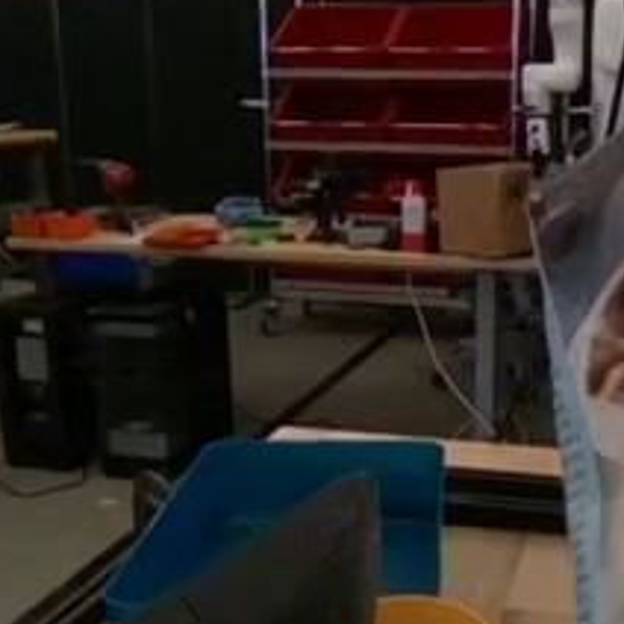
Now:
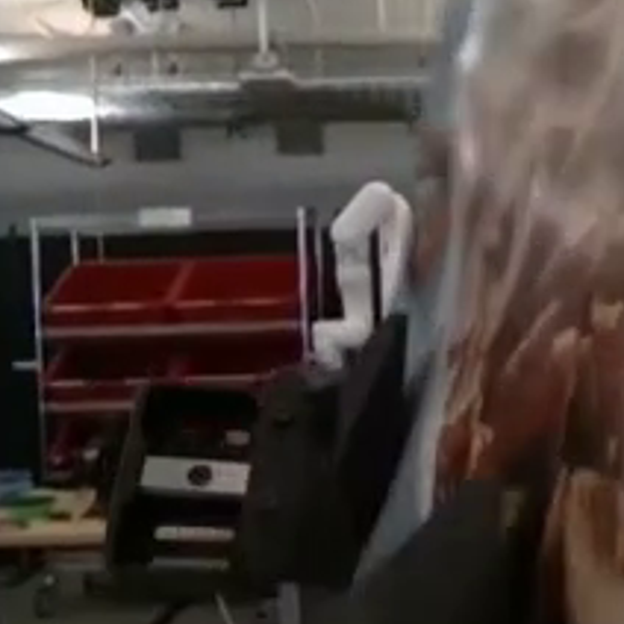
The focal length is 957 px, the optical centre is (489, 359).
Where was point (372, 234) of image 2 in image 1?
out of view
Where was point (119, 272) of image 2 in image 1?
[339, 15]
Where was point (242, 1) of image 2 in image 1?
out of view
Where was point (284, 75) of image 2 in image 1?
out of view
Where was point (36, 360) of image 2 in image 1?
[263, 99]
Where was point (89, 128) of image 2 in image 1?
out of view
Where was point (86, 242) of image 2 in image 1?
out of view
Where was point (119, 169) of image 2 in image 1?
out of view
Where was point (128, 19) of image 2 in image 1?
out of view
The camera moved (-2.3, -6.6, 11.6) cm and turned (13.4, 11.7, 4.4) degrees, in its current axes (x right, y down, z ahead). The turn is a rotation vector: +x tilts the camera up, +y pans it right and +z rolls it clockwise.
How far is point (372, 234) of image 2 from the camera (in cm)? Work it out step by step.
Same point in image 1: out of view, so can't triangulate
Depth ≈ 251.8 cm
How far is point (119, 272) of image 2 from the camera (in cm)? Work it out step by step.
Same point in image 1: (339, 15)
Lens distortion: small
Without the rotation = (339, 15) rotated by (-13.4, -11.7, -4.4) degrees = (125, 260)
Parallax in y = 260 − 272 = -12 px
Pixels from centre = 260 − 359 = -99 px
Depth = (focal length × move down − pixels from centre × move ahead) ÷ parallax = (957 × (-6.6) − (-99) × 11.6) ÷ (-12) = (-6316.2 − (-1148.4)) ÷ (-12) = -5167.8 ÷ (-12) = 430.7 cm
